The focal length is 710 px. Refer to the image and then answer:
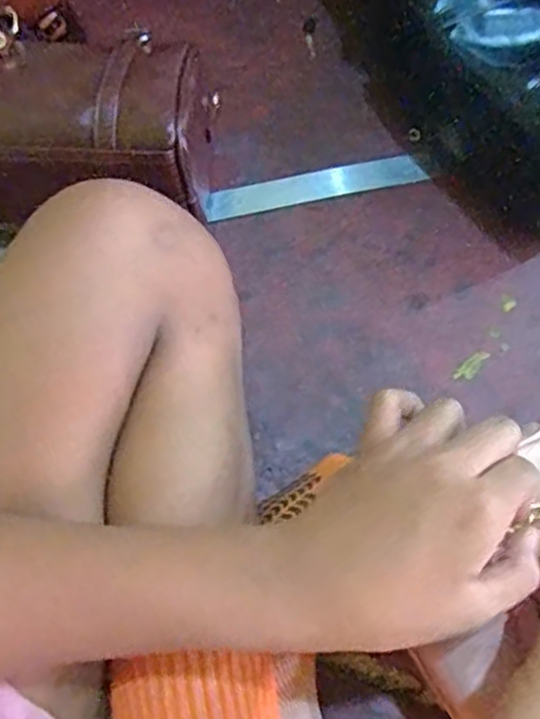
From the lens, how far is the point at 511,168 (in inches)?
22.90

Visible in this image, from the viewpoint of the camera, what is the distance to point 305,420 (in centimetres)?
53.2

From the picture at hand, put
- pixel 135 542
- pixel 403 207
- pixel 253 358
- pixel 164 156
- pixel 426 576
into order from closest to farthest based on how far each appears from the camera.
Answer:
pixel 426 576 < pixel 135 542 < pixel 164 156 < pixel 253 358 < pixel 403 207

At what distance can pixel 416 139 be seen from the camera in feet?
2.076

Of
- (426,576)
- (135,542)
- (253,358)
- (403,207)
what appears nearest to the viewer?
(426,576)

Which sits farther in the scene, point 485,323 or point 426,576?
point 485,323

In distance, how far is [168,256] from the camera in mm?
386

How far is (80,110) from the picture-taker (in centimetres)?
50.8

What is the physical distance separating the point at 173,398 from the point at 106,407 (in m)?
0.034

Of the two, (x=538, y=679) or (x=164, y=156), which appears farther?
(x=164, y=156)

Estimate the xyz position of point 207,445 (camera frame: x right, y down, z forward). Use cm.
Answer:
(-3.3, 4.5, 37.6)

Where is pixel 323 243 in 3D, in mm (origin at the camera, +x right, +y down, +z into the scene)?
(46, -98, 596)

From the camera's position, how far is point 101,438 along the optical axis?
1.193ft

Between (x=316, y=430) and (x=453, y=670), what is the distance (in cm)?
20.3

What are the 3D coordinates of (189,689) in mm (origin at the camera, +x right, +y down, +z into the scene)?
(-40, 163, 357)

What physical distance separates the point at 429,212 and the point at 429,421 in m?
0.312

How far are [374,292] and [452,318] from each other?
66 mm

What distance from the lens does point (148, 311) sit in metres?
0.373

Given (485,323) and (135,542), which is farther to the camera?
(485,323)

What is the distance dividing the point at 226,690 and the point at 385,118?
51.7cm

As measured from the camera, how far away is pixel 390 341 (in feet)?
1.818

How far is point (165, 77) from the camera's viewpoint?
50.9cm

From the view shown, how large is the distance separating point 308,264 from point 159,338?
0.796 ft
